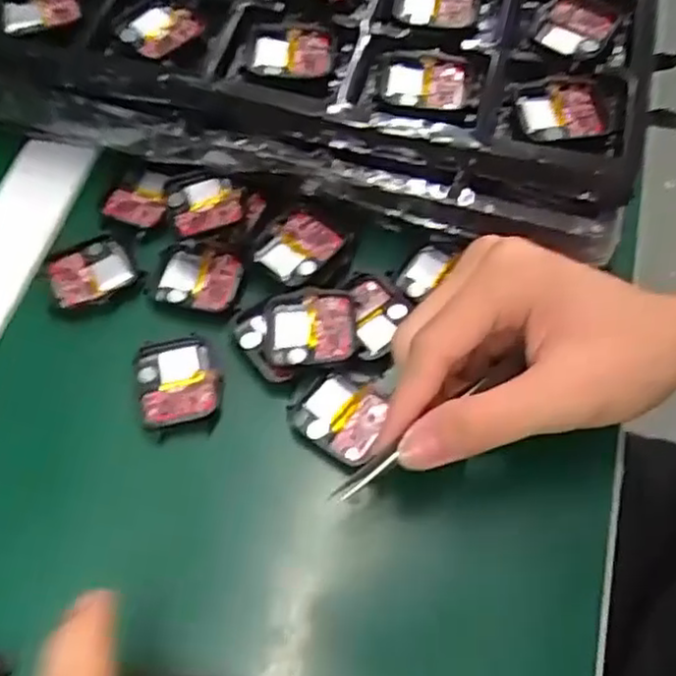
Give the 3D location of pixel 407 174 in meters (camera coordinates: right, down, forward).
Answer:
(0.032, -0.075, 0.326)

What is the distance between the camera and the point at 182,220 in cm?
34.5

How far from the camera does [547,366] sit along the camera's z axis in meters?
0.271

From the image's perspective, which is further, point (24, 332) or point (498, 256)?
point (24, 332)

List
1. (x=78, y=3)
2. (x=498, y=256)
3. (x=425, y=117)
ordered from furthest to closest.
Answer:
(x=78, y=3), (x=425, y=117), (x=498, y=256)

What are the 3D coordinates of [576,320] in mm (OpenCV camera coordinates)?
(92, -7, 276)

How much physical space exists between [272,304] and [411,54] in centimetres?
13.9

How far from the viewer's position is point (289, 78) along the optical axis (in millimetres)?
338

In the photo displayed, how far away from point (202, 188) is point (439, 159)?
11.8cm

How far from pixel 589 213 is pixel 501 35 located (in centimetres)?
11.6

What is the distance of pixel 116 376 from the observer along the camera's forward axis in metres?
0.364

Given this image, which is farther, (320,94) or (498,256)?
(320,94)

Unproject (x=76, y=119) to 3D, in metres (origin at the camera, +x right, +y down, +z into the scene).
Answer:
(-0.130, -0.108, 0.353)

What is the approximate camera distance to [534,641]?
0.335m

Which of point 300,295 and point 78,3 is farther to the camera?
point 78,3

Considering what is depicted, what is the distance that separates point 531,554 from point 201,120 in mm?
260

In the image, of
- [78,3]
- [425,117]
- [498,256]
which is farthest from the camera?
[78,3]

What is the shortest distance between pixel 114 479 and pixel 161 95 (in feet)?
0.647

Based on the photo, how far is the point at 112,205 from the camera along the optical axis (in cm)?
37.3

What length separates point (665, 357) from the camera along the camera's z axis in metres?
0.284

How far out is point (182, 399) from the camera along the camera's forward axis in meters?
0.326

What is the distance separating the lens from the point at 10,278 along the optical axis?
0.382 m

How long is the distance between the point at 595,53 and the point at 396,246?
13.5cm
